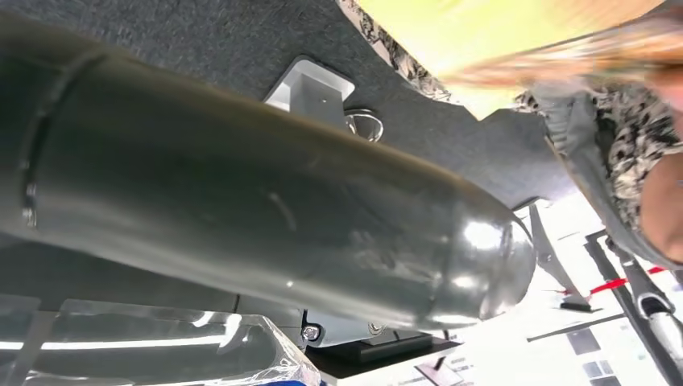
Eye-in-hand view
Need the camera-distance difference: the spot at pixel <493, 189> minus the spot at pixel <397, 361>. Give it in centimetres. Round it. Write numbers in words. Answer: Two hundred nine centimetres
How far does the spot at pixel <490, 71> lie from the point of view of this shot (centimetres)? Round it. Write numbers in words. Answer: Forty-five centimetres
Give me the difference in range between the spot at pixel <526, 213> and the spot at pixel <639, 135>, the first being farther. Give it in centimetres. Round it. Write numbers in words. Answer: Two hundred eighty-seven centimetres
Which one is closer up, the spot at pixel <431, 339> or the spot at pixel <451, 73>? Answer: The spot at pixel <451, 73>
